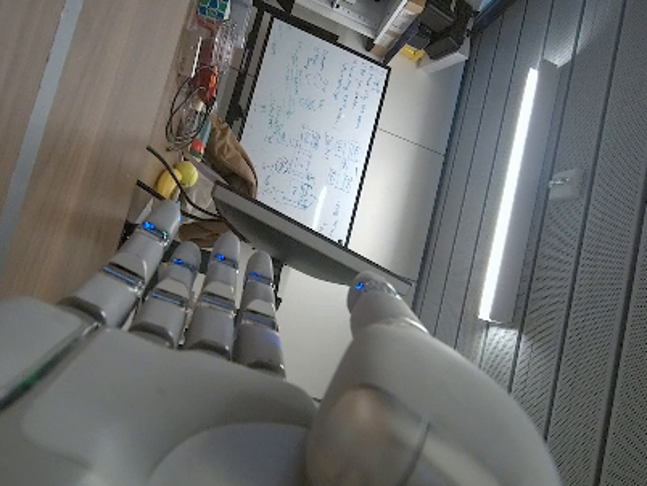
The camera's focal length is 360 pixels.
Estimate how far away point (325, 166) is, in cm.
206.6
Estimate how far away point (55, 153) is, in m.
0.24
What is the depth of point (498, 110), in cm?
218.0
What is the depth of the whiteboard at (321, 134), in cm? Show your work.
Actual size ≈ 75.2 cm
Edges: (246, 115), (371, 148)
Size in pixels = √((371 - 246)² + (148 - 115)²) = 129 px
Distance = focal length · actual size / size in pixels = 360 · 75.2 / 129 = 209.9 cm
